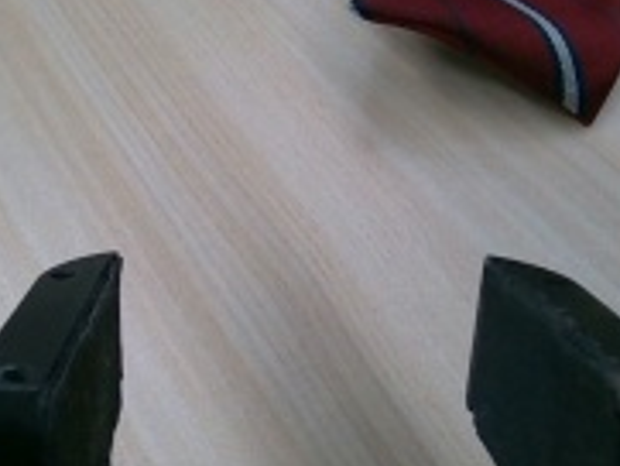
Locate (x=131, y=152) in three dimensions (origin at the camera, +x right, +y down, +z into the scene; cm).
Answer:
(-4.4, -2.0, 18.1)

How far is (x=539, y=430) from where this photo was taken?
0.277ft

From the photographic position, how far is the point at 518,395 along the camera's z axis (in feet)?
0.291

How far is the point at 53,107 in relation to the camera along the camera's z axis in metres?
0.188

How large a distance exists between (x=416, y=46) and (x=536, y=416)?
12.0cm

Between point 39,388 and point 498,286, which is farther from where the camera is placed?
point 498,286

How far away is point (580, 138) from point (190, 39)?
0.318 feet

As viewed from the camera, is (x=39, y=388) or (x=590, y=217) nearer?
(x=39, y=388)

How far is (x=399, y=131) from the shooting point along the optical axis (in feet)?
0.584

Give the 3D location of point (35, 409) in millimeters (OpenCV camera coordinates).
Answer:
(-26, 17, 67)

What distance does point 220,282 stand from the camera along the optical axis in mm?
168

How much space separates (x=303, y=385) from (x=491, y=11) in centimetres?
8.7

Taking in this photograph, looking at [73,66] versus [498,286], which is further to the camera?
[73,66]

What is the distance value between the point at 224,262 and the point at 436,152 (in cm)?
5.5

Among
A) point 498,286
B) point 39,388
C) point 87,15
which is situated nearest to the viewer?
point 39,388

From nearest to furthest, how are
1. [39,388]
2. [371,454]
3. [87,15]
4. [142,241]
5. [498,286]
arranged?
[39,388]
[498,286]
[371,454]
[142,241]
[87,15]

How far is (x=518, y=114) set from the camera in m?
0.177

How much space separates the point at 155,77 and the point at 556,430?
0.140 meters

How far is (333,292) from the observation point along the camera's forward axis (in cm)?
16.5

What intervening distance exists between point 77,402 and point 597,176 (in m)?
0.131

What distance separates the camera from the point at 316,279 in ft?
0.546

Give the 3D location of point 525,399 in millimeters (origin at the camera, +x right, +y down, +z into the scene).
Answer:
(24, 19, 88)

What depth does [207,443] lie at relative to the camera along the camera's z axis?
0.155 metres
